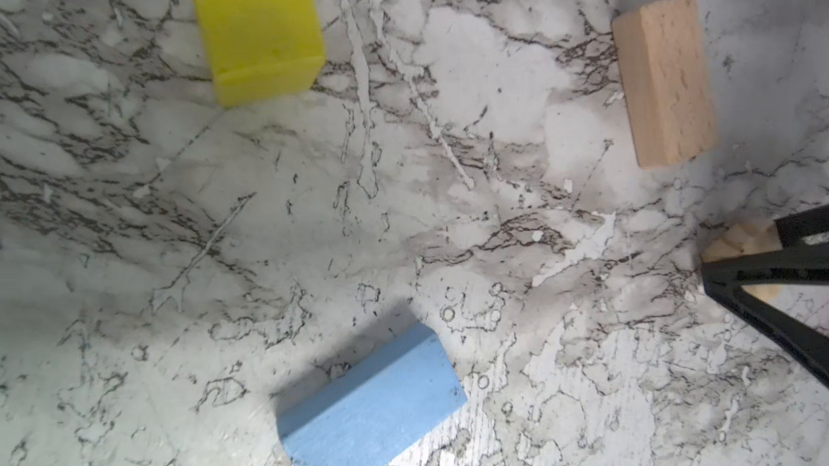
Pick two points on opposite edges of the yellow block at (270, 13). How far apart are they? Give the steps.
Physical size ≈ 3.0 cm
Opposite edges: (200, 28), (314, 4)
Size in the image = sqrt((314 - 200)^2 + (28 - 4)^2) = 116 px
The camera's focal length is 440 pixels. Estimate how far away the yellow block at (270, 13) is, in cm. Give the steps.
Distance from the camera = focal length * physical size / size in the image = 440 * 3.0 / 116 = 11.4 cm
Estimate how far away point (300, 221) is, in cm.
14.7
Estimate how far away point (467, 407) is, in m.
0.17
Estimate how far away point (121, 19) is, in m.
0.13
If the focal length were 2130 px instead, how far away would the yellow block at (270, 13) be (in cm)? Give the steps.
Distance from the camera = focal length * physical size / size in the image = 2130 * 3.0 / 116 = 55.1 cm
